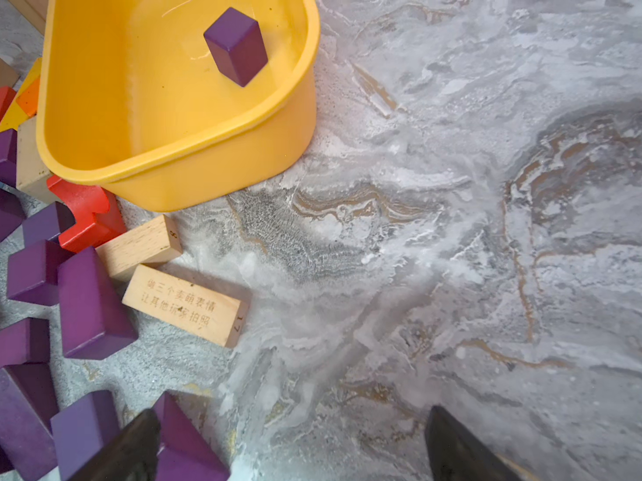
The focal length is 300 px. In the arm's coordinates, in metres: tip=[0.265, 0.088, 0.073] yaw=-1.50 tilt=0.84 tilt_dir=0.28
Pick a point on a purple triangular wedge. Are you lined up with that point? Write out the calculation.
Purple triangular wedge: at (185, 472)
Where the gripper would land, going straight down: (316, 406)
Offset right in the image ≈ -0.062 m
Offset up in the image ≈ -0.028 m
Image right, in the arm's axes = (cos(yaw), sin(yaw)) = (cos(-1.50), sin(-1.50)) = (0.071, -0.997)
Image up, in the arm's axes = (-sin(yaw), cos(yaw)) = (0.997, 0.071)
Move = offset right * image right + offset up * image up = -0.062 * (0.071, -0.997) + (-0.028) * (0.997, 0.071) = (-0.032, 0.060) m
New position = tip + move = (0.265, 0.088) + (-0.032, 0.060) = (0.233, 0.148) m
Length of the move = sqrt((-0.032)^2 + 0.060^2) = 0.068 m
Lined up (within 0.02 m)? 0.068 >= 0.02, so no
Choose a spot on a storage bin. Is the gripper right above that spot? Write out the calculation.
Storage bin: at (140, 91)
Where the gripper would land, going straight down: (316, 406)
Offset right in the image ≈ -0.142 m
Offset up in the image ≈ 0.222 m
Image right, in the arm's axes = (cos(yaw), sin(yaw)) = (cos(-1.50), sin(-1.50)) = (0.071, -0.997)
Image up, in the arm's axes = (-sin(yaw), cos(yaw)) = (0.997, 0.071)
Move = offset right * image right + offset up * image up = -0.142 * (0.071, -0.997) + 0.222 * (0.997, 0.071) = (0.211, 0.157) m
New position = tip + move = (0.265, 0.088) + (0.211, 0.157) = (0.476, 0.245) m
Length of the move = sqrt(0.211^2 + 0.157^2) = 0.263 m
Lined up (within 0.02 m)? 0.263 >= 0.02, so no
